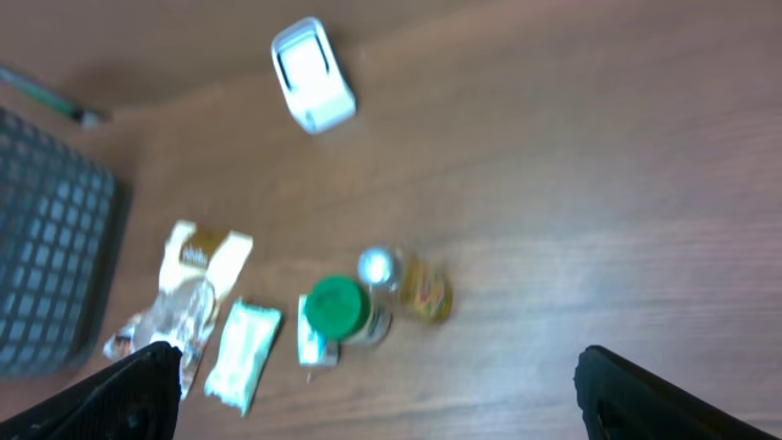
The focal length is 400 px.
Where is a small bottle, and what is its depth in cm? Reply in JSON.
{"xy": [395, 273], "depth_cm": 32.0}
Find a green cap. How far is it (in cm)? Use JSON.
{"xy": [337, 307], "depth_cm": 40.6}
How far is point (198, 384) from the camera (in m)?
0.54
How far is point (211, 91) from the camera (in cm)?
76.8
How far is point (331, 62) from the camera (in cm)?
55.4
